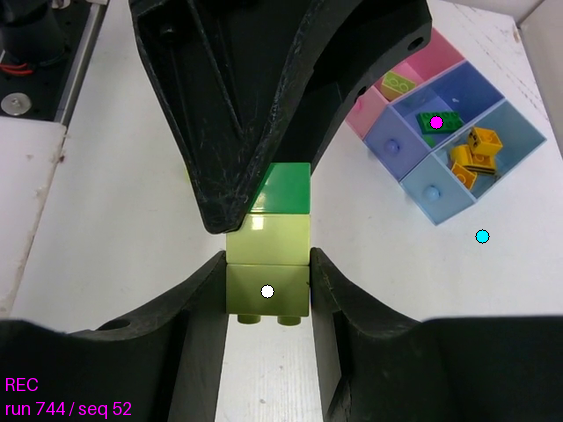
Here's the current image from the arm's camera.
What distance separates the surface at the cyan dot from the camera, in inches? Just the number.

17.7

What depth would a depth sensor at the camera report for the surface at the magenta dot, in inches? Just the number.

19.3

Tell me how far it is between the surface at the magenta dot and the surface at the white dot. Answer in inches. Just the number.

17.8

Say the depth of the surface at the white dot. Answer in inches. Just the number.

5.1

